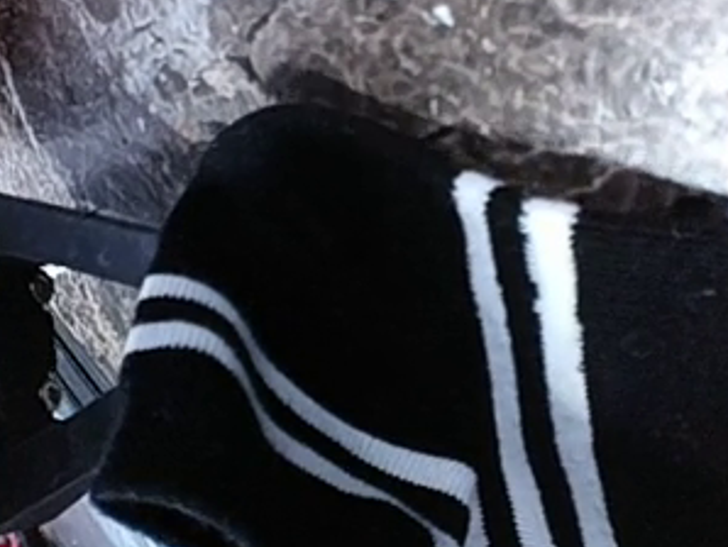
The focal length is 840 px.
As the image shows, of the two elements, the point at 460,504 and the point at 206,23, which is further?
the point at 206,23

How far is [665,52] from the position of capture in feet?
0.20

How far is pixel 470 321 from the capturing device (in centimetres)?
8.4

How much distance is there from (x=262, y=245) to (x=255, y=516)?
0.100 ft

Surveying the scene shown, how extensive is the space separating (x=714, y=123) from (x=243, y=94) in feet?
0.23

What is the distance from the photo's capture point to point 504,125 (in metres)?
0.08

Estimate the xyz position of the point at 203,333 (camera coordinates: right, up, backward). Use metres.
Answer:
(-0.017, -0.006, -0.089)

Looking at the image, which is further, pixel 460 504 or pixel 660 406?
pixel 460 504

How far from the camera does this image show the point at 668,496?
7.3 cm

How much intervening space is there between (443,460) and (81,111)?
0.386ft

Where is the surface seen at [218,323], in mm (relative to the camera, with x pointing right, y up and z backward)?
(-16, -5, -91)

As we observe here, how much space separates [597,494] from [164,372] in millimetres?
46

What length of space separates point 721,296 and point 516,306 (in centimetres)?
2.2

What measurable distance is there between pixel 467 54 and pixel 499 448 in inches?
1.60

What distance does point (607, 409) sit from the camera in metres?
0.07

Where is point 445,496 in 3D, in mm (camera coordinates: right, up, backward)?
(9, -25, -91)

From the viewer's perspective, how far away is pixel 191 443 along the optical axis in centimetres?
8.3

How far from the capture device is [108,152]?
0.540 ft

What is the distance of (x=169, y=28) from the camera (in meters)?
0.12

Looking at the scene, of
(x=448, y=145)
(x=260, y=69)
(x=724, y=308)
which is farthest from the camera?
(x=260, y=69)

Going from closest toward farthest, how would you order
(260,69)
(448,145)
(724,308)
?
(724,308) < (448,145) < (260,69)

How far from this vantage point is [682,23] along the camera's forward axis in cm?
6.0

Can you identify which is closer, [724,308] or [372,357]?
[724,308]
